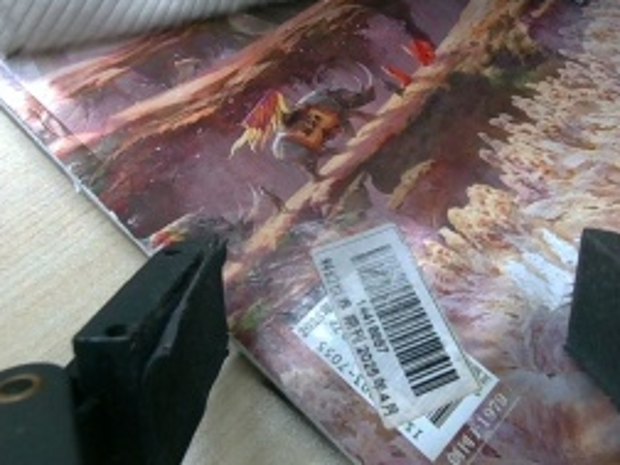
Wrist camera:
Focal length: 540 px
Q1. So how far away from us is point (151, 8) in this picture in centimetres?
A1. 15.8cm.

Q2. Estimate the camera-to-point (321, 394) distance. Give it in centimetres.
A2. 9.8cm.

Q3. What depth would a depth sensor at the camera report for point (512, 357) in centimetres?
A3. 9.8cm.

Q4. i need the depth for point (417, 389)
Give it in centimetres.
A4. 9.7cm.

